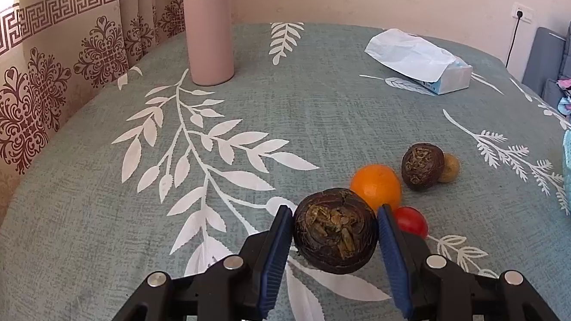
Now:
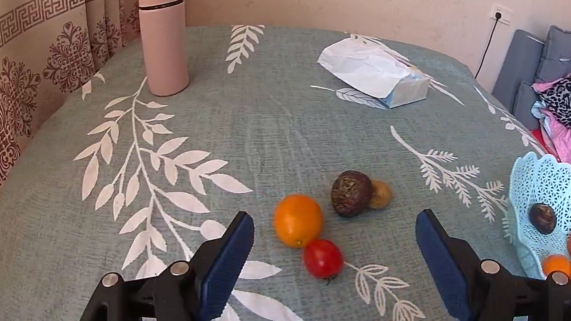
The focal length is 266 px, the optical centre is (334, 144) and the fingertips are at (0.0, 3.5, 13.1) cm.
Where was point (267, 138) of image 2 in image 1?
[327, 120]
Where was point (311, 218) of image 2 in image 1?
[392, 187]
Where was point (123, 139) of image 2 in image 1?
[169, 123]
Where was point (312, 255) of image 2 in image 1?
[401, 222]
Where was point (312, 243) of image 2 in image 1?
[398, 210]
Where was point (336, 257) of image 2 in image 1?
[423, 225]
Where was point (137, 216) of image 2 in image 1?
[189, 196]
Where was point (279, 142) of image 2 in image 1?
[339, 123]
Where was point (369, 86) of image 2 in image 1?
[419, 73]
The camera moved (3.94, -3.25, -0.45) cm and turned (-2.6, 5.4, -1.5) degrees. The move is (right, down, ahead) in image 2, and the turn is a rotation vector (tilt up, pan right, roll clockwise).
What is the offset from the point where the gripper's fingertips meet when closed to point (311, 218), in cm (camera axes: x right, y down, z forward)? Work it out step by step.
In image 1: (392, 187)
Lens distortion: small
With the camera's turn undone = (392, 187) rotated by (2.6, -5.4, 1.5) degrees = (365, 175)
Disparity in x = 365 - 311 = 54 px
Pixels from centre = 365 - 334 = 31 px
Depth = (focal length * move right - pixels from centre * move ahead) / disparity = (266 * 3.94 - 31 * (-0.45)) / 54 = (1048.04 - (-13.95)) / 54 = 1061.99 / 54 = 19.7 cm
Right of the camera ~ -1.7 cm
Down from the camera ~ 5.7 cm
From the fingertips = (right, down, depth) - fingertips = (-1.7, 5.7, 19.7) - (0.0, 3.5, 13.1) = (-1.7, 2.2, 6.6) cm
Is that point where the fingertips would close? no
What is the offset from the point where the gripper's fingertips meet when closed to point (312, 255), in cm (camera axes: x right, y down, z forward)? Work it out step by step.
In image 1: (401, 222)
Lens distortion: small
With the camera's turn undone = (401, 222) rotated by (2.6, -5.4, 1.5) degrees = (372, 209)
Disparity in x = 372 - 312 = 60 px
Pixels from centre = 372 - 334 = 38 px
Depth = (focal length * move right - pixels from centre * move ahead) / disparity = (266 * 3.94 - 38 * (-0.45)) / 60 = (1048.04 - (-17.1)) / 60 = 1065.14 / 60 = 17.8 cm
Right of the camera ~ -1.5 cm
Down from the camera ~ 7.9 cm
From the fingertips = (right, down, depth) - fingertips = (-1.5, 7.9, 17.8) - (0.0, 3.5, 13.1) = (-1.5, 4.4, 4.7) cm
Is that point where the fingertips would close? no
